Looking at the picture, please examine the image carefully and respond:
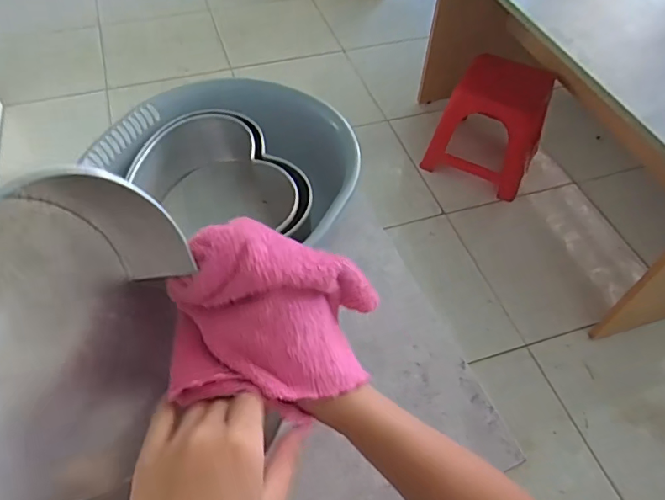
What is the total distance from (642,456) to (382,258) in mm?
850

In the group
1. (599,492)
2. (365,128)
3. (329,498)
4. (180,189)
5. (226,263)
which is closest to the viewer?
(226,263)

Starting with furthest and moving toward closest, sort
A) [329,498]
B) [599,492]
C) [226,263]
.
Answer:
[599,492]
[329,498]
[226,263]

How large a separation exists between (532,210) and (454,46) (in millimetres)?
694

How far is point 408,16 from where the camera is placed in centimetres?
191.1

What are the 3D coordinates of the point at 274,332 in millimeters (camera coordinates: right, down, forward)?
(-32, 47, 275)

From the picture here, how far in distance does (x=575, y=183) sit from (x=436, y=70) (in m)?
0.526

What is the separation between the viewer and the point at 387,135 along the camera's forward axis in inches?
60.57

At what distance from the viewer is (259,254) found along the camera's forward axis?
27.1 cm

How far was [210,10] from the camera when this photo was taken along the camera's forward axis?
1.904 metres

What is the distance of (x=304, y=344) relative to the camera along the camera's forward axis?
279 millimetres

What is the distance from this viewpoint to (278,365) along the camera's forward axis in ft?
0.898

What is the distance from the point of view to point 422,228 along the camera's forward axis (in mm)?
1321

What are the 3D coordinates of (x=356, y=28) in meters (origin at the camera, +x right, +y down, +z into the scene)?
(0.100, -0.903, 2.070)

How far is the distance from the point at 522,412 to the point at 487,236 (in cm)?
57.6

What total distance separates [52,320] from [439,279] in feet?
3.656

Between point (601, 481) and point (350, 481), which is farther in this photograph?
point (601, 481)

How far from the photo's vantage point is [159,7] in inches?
74.04

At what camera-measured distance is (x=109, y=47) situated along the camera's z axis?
1717 mm

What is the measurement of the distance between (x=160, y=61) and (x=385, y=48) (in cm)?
88.0

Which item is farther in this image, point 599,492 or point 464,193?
point 464,193

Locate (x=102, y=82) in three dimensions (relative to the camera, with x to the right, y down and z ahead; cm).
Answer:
(-74.0, -53.8, 161.1)

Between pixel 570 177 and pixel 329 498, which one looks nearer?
pixel 329 498
